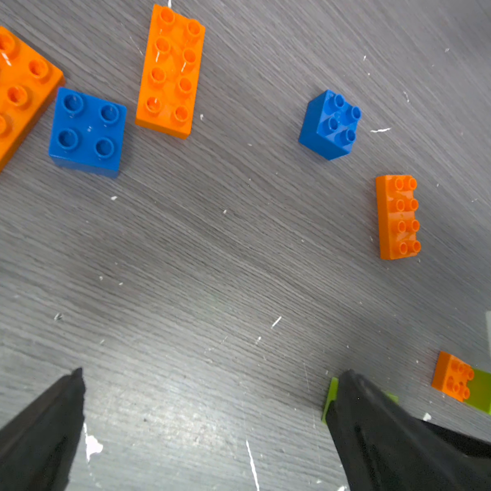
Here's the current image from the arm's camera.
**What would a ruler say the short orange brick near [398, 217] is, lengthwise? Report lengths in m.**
Approximately 0.061 meters.

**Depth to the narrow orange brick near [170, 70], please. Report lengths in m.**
I'd say 0.155 meters.

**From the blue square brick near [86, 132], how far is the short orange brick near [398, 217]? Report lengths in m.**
Straight line: 0.232 meters.

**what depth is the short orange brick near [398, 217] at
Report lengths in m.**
Roughly 0.220 meters from the viewpoint.

